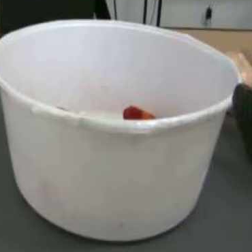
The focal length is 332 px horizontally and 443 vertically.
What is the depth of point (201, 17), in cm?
309.7
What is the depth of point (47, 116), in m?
0.23
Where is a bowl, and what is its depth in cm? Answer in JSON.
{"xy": [112, 136], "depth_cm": 22.9}
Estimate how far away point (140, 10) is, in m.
3.05
